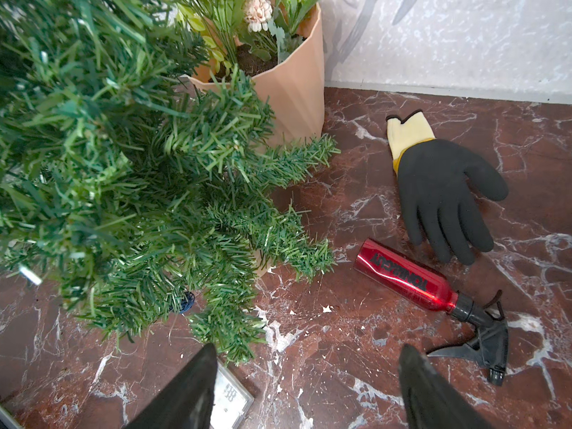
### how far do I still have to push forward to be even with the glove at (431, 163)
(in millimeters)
291 mm

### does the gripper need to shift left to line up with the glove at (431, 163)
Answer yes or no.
no

